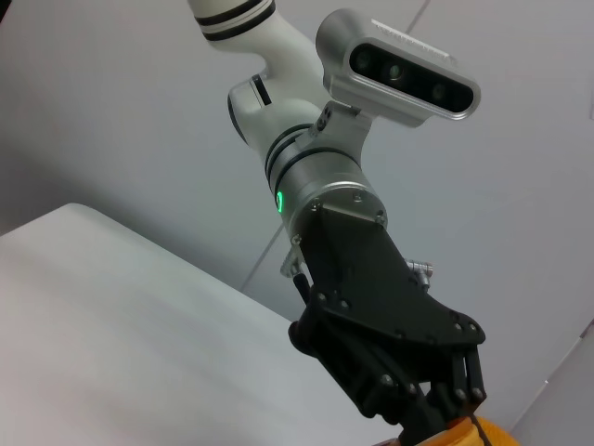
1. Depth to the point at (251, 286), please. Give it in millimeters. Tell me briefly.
Measured from the camera, the point at (251, 286) is 734 millimeters away.
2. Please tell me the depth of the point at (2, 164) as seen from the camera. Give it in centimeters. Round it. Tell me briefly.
The point at (2, 164) appears at a camera distance of 67 centimeters.
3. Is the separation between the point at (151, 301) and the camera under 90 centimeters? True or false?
True
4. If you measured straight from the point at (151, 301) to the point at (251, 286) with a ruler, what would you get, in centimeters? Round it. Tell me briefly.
The real-world distance between the point at (151, 301) and the point at (251, 286) is approximately 21 centimeters.
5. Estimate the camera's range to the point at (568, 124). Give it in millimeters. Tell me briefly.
From the lens, the point at (568, 124) is about 702 millimeters away.
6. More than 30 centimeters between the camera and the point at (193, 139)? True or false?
True
